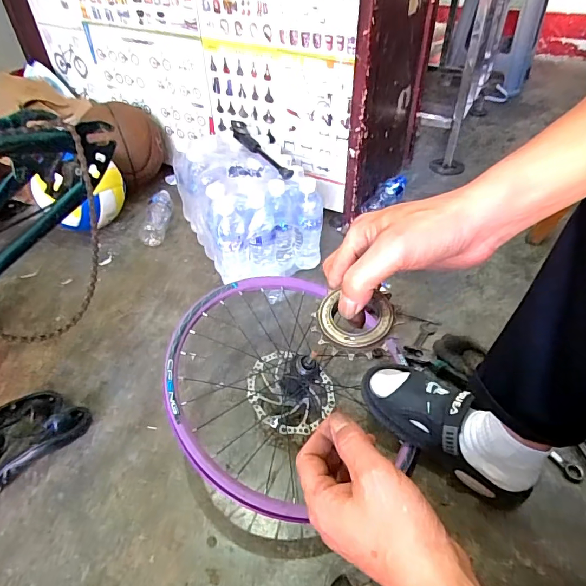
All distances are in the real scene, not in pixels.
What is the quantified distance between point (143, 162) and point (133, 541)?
0.969 meters

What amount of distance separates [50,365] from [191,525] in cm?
41.9

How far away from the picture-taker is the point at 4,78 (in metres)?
1.222

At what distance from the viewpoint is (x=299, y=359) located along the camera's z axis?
2.150ft

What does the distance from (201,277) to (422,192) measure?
0.756m

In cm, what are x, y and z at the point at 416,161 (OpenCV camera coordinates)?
(41.6, -44.3, 141.5)

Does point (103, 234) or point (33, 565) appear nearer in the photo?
point (33, 565)

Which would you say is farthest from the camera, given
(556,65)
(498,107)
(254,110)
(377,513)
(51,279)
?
(556,65)

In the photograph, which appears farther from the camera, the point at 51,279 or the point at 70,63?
the point at 70,63

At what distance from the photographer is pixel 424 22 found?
1.056 metres

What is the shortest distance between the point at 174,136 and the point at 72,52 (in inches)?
14.93

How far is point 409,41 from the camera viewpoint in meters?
1.049

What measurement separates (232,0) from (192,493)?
0.983 m

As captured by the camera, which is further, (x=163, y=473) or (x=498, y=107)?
(x=498, y=107)

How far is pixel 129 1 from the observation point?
3.438ft

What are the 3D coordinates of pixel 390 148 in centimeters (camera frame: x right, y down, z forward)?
(26.7, -39.7, 115.7)

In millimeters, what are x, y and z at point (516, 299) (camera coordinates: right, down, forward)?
(476, 13, 895)

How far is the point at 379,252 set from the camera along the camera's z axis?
28.8 centimetres

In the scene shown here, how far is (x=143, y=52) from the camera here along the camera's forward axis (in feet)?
3.695

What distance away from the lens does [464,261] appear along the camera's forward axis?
1.044ft

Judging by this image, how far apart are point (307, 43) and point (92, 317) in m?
0.741

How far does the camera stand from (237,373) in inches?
31.42

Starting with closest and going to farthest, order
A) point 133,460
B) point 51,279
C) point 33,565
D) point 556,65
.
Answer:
point 33,565 → point 133,460 → point 51,279 → point 556,65
